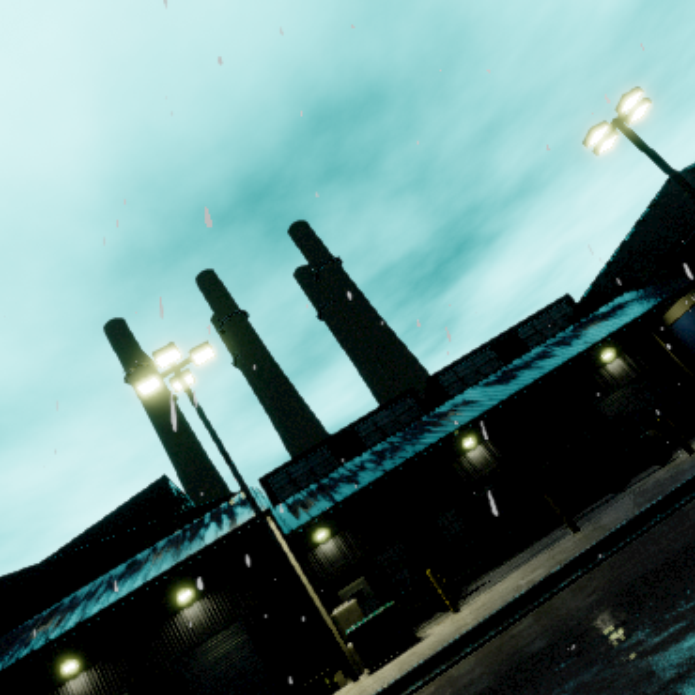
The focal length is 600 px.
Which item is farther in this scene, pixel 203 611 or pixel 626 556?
pixel 203 611

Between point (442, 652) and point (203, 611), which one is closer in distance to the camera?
point (442, 652)

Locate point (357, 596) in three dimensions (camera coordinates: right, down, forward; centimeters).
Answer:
(44, 1247, 2873)

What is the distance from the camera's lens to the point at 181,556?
1841 cm

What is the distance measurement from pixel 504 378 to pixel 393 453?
7477 mm

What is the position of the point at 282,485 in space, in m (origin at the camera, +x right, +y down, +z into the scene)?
(-3.86, 8.25, 34.14)

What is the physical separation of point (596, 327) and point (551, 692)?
28449 mm

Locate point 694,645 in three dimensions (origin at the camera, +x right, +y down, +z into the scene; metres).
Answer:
(2.52, 2.22, 4.40)

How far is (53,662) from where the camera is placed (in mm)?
21650

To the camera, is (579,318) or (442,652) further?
(579,318)

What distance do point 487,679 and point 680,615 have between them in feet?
9.75

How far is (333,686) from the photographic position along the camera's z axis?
2162 cm

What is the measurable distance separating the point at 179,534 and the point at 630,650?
2066cm

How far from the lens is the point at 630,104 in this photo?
2089 centimetres

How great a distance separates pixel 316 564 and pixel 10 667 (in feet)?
50.9

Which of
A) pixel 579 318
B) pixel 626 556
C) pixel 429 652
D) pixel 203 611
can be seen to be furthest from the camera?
pixel 579 318

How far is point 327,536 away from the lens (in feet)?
98.0

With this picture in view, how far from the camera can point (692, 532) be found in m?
8.31

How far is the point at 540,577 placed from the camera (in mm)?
11238

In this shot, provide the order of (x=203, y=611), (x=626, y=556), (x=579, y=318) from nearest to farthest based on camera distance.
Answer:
(x=626, y=556)
(x=203, y=611)
(x=579, y=318)

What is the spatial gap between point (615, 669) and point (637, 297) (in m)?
31.7

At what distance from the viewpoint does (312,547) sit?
29.6 m

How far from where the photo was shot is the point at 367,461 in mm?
29554
